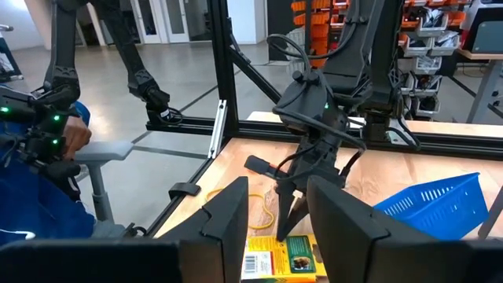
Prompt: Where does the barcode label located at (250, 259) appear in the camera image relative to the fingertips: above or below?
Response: Below.

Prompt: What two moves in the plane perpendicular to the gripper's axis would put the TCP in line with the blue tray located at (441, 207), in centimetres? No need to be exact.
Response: Right: 23 cm and down: 14 cm.

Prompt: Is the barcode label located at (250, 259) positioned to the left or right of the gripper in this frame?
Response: Left.

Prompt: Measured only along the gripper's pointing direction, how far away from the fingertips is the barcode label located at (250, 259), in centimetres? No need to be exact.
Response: 19 cm.

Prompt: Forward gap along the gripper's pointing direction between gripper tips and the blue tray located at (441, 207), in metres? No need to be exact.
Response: 0.18 m.

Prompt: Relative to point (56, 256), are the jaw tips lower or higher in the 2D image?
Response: Higher.

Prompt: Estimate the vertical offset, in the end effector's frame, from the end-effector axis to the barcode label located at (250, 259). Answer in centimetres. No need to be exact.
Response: Down: 23 cm.

